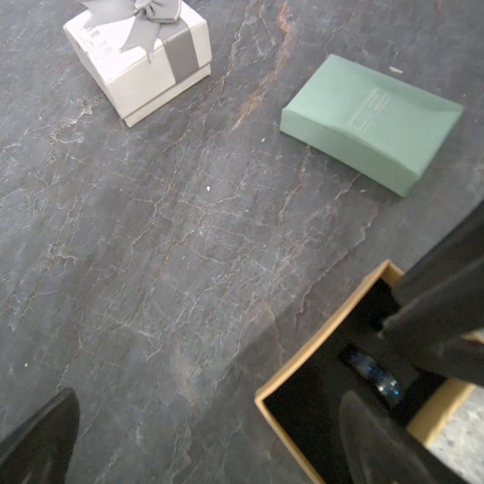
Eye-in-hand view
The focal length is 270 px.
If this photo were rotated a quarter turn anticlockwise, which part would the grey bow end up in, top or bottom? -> bottom
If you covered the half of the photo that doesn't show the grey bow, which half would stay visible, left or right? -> left
